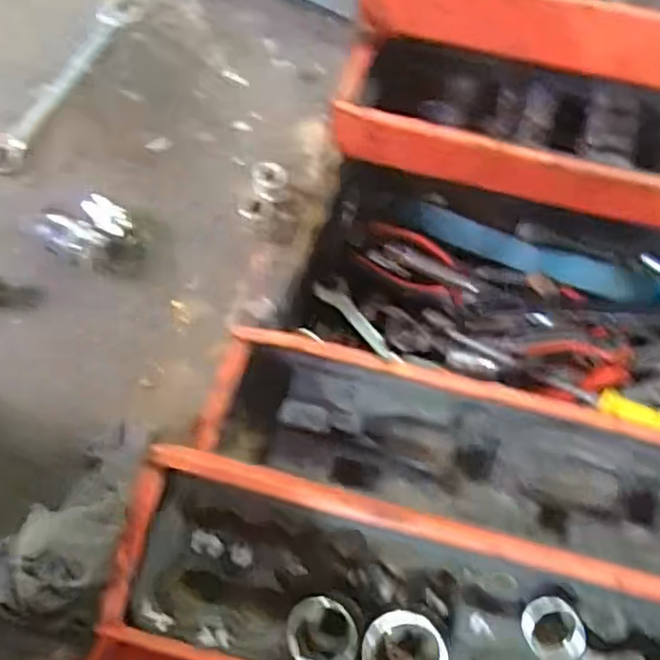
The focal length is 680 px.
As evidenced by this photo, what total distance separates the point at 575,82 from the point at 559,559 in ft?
1.159

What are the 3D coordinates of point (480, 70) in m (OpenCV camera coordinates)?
(0.122, -0.201, 0.534)

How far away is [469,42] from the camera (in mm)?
497

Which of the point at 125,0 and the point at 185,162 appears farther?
the point at 125,0

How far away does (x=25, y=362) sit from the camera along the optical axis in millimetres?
633

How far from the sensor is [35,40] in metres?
0.796

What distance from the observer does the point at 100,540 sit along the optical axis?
0.524m

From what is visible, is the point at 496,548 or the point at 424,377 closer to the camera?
the point at 496,548

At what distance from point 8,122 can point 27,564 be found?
0.434m

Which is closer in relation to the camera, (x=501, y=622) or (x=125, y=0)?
(x=501, y=622)

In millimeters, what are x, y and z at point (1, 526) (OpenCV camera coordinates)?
(-259, 163, 600)

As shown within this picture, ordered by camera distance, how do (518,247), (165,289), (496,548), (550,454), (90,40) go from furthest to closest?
1. (90,40)
2. (165,289)
3. (518,247)
4. (550,454)
5. (496,548)

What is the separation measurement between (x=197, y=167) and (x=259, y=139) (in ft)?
0.214

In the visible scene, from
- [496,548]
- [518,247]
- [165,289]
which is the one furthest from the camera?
[165,289]

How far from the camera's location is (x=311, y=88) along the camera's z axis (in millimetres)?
690

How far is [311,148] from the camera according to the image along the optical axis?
65.9 cm

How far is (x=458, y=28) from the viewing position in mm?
491

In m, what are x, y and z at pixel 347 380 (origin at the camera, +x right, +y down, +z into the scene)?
(0.015, 0.033, 0.436)

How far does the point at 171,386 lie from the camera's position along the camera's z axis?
60.0 cm

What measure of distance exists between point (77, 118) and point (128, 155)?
6.2 cm

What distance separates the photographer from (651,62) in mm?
456

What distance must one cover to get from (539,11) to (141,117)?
411 mm

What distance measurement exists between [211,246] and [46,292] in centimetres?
14.5
